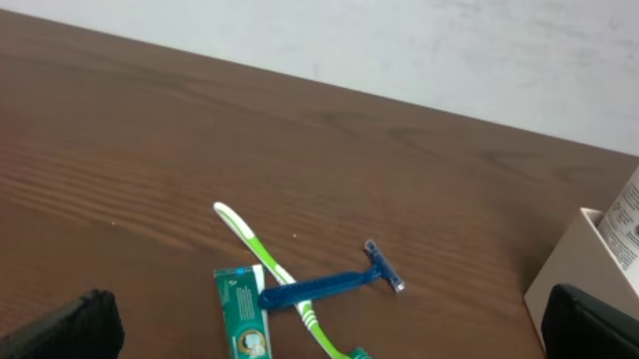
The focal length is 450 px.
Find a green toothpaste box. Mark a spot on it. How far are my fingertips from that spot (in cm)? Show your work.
Where the fingertips would meet: pixel (317, 310), depth ~ 9.5 cm
Green toothpaste box: pixel (240, 281), depth ~ 29.3 cm
Ahead = object depth - fingertip depth = 29.3 - 9.5 = 19.8 cm
Right of the fingertips ~ -5.3 cm
Down from the fingertips ~ 5.1 cm
Total distance = sqrt(ahead**2 + right**2 + down**2) = sqrt(19.8**2 + (-5.3)**2 + 5.1**2) = 21.1 cm
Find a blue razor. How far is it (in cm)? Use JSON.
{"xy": [283, 296], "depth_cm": 28.5}
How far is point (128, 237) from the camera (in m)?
0.322
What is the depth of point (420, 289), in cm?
33.2
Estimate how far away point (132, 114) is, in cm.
46.2
